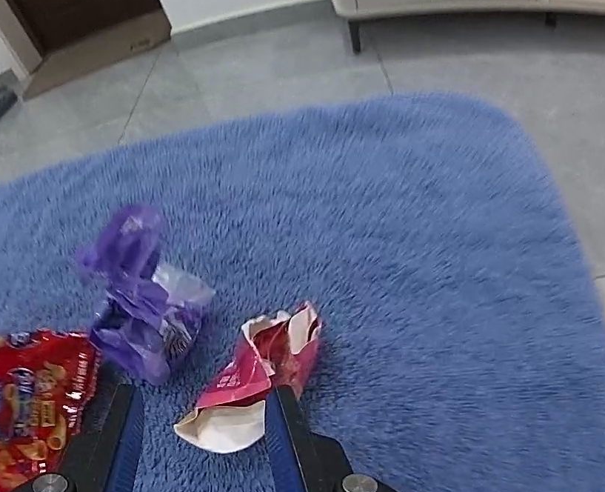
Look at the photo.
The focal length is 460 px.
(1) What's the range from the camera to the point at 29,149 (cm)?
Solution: 142.1 centimetres
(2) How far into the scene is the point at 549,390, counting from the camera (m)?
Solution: 0.167 metres
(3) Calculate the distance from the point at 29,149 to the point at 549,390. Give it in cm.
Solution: 170.8 centimetres
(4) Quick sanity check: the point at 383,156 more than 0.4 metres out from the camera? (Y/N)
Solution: N
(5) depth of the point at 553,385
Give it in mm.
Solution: 168 millimetres
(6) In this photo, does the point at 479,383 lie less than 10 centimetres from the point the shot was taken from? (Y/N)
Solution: N
